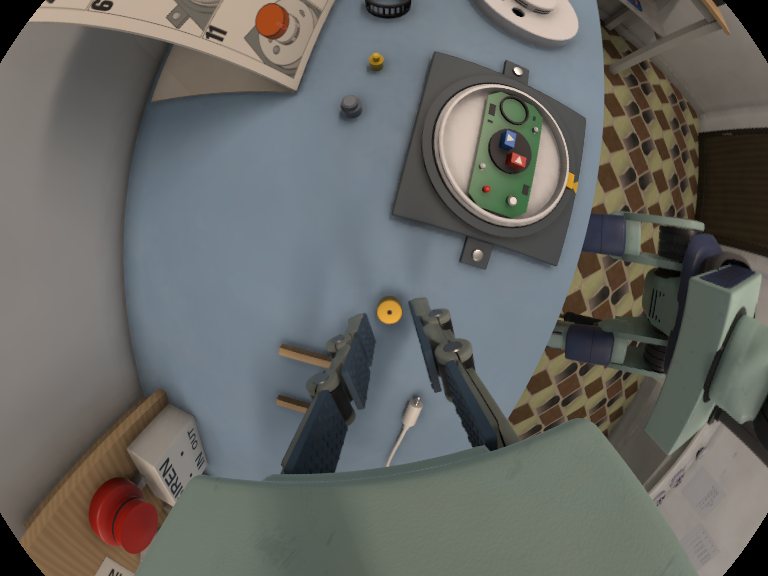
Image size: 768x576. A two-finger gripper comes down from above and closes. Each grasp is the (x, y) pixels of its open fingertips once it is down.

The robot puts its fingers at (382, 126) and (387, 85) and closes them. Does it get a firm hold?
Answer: No

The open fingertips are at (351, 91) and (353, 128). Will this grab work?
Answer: Yes

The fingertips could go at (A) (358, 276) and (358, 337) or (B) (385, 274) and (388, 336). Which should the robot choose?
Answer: B

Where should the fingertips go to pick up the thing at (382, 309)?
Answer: [[363, 307], [414, 306]]

